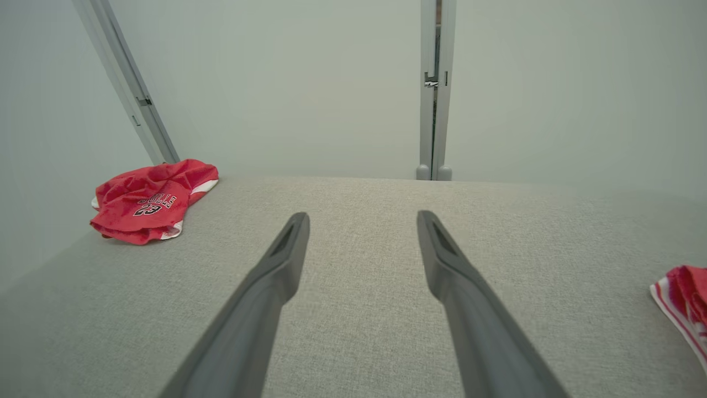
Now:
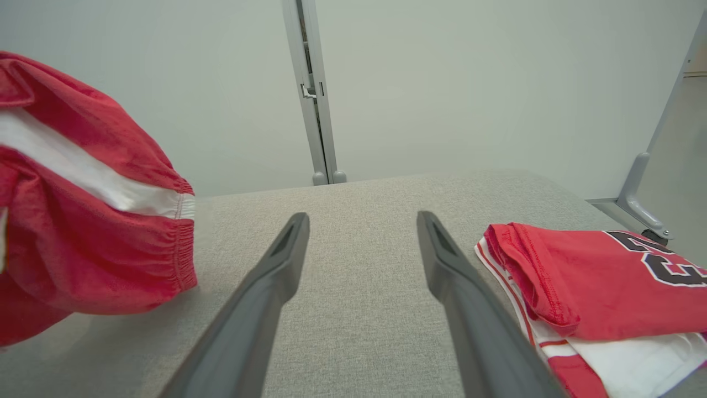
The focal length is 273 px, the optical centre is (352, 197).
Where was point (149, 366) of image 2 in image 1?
[299, 331]
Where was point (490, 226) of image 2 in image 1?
[684, 269]
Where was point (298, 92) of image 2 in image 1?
[420, 80]
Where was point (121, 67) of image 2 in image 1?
[260, 46]
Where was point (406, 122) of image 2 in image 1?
[535, 122]
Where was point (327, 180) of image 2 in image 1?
[430, 174]
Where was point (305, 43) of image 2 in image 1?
[437, 26]
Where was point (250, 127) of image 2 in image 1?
[364, 112]
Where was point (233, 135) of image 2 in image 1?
[347, 118]
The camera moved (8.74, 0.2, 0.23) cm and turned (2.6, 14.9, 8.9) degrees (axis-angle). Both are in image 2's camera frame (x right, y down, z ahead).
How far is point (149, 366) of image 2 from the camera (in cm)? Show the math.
In image 1: (299, 331)
Lens distortion: too large to triangulate
Estimated depth ≈ 23.9 cm
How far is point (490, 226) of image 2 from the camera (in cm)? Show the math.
In image 1: (684, 269)
Lens distortion: too large to triangulate
Estimated depth ≈ 28.9 cm
